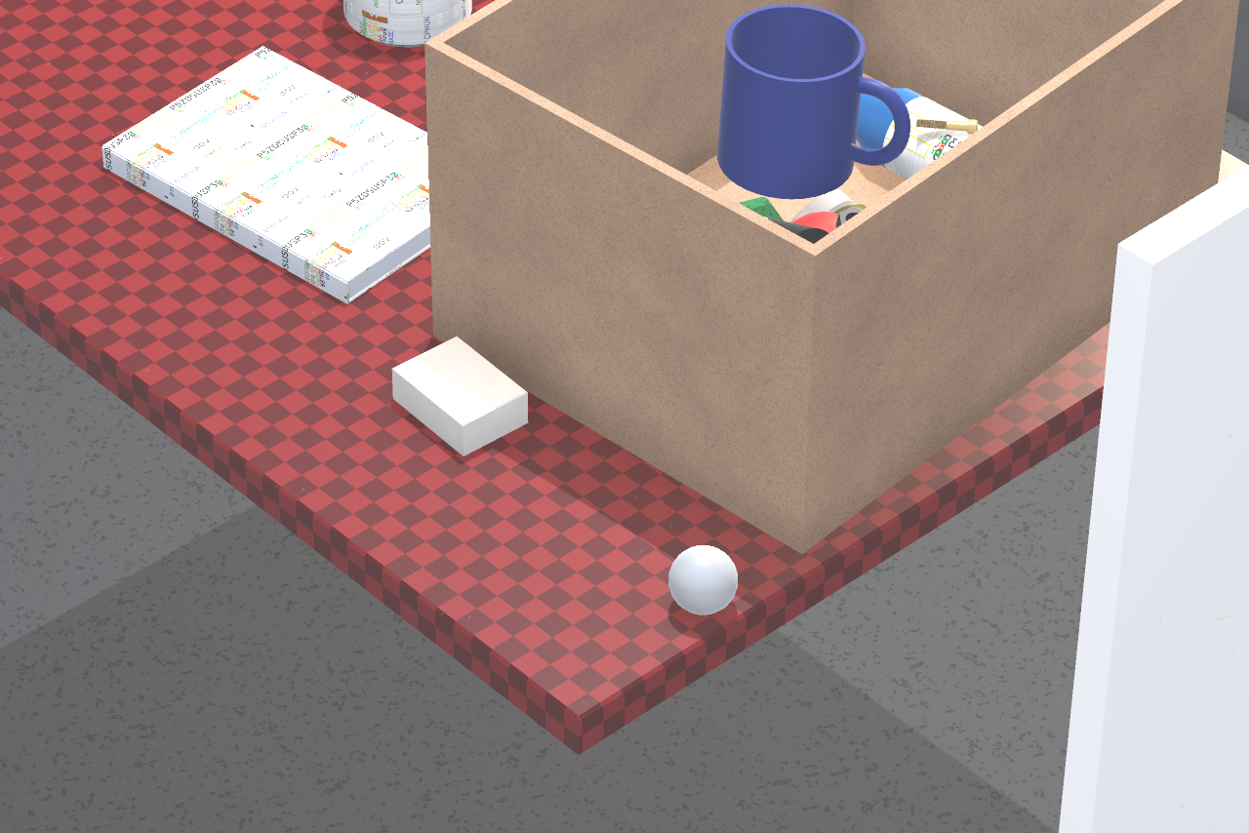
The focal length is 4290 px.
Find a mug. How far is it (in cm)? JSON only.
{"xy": [798, 102], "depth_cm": 255.9}
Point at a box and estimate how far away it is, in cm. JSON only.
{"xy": [460, 396], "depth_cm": 256.7}
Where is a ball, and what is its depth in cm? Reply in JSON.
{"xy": [703, 579], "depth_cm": 243.1}
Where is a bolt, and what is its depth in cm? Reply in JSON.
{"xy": [949, 125], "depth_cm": 272.1}
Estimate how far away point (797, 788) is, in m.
3.36
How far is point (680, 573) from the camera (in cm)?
243.6
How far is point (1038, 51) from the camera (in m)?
2.74
